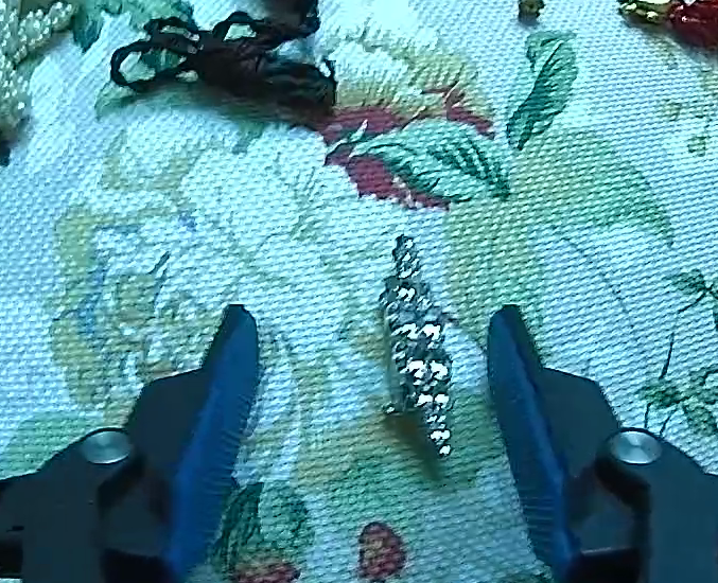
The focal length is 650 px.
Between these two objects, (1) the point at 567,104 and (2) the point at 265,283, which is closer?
(2) the point at 265,283

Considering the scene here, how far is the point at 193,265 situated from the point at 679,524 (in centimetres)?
10.6

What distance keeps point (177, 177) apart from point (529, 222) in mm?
81

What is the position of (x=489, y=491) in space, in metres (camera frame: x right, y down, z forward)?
(0.026, 0.041, 0.126)

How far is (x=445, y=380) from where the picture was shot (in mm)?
128

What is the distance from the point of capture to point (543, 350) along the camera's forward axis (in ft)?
0.446

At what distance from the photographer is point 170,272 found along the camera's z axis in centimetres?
13.6

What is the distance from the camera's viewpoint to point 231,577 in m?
0.117

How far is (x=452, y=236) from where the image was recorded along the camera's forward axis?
0.470ft

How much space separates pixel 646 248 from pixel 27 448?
0.475ft

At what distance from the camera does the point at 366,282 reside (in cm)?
13.9

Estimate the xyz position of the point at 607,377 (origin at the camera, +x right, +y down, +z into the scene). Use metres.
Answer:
(0.053, 0.020, 0.135)

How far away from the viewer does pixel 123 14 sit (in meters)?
0.158

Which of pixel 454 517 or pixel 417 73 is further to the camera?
pixel 417 73

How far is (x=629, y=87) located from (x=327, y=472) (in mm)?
125

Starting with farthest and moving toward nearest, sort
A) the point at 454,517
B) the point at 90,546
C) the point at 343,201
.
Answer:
the point at 343,201
the point at 454,517
the point at 90,546

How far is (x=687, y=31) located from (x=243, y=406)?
0.160 meters

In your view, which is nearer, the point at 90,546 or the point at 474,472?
the point at 90,546

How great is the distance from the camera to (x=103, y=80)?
0.151 meters

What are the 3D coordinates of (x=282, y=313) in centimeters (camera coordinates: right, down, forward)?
(-1.6, 0.5, 13.5)

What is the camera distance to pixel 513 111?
0.155 meters

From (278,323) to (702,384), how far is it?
96 mm

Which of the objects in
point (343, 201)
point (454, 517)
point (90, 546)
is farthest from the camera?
point (343, 201)
